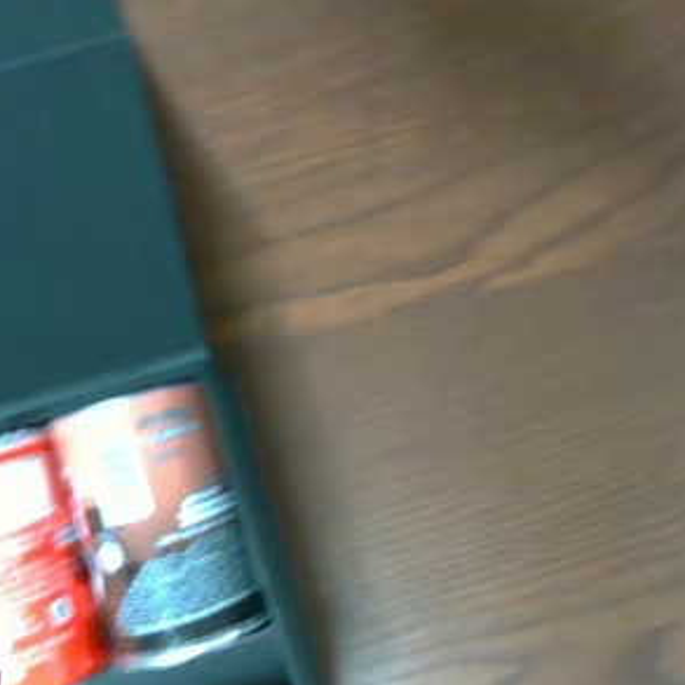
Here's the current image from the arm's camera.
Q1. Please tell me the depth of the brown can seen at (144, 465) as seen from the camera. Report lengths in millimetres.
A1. around 284 mm

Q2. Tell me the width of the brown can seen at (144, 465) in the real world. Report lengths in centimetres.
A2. around 6.0 cm

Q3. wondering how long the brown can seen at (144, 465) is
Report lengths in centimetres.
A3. around 9.9 cm

